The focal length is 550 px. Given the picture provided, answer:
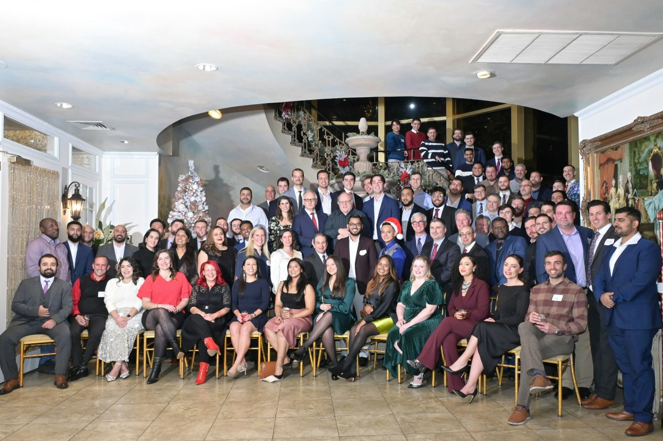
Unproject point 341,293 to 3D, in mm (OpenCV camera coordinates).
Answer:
(103, 753, 5728)

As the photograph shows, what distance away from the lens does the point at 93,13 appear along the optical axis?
386cm

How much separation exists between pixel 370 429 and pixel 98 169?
652cm

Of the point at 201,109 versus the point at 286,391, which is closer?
the point at 286,391

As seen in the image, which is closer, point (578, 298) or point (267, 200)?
point (578, 298)

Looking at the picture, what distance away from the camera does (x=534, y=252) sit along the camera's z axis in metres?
5.42

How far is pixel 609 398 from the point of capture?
177 inches

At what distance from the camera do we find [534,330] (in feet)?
14.6

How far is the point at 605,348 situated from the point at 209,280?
383cm

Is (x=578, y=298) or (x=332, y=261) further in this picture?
(x=332, y=261)

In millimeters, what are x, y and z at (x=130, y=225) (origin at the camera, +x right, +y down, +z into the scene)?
(-3147, 83, 8800)

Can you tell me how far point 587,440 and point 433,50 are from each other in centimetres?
311

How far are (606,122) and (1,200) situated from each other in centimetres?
646

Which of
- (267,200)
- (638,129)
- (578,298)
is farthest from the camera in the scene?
(267,200)

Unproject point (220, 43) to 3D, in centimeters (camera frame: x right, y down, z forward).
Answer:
(-86, -138, 440)

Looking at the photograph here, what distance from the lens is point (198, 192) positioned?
8698 millimetres

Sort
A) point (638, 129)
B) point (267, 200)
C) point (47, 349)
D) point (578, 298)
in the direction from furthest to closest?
point (267, 200)
point (47, 349)
point (638, 129)
point (578, 298)

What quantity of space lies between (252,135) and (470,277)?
5.71 metres

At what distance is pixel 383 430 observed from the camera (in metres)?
3.94

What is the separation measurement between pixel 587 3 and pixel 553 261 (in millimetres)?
1994

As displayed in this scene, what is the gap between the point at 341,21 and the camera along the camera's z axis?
12.9 feet

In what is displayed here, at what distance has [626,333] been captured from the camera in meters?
3.98
